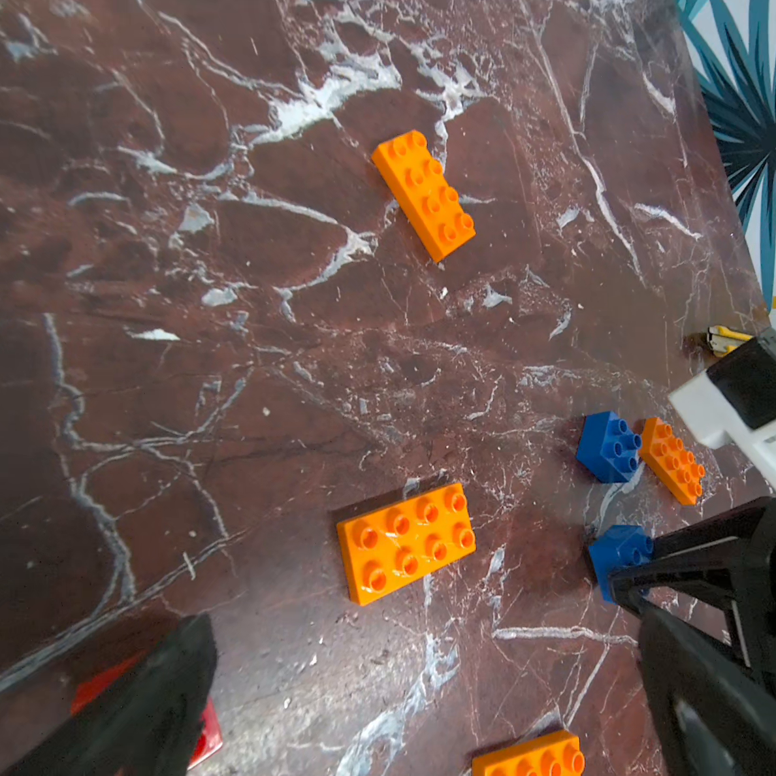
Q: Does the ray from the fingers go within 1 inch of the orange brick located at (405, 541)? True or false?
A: false
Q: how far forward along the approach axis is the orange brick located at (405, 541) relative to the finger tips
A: Close to 8.2 centimeters.
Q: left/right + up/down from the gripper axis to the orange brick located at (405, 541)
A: The gripper should go 0.8 centimeters to the left and 5.9 centimeters down.
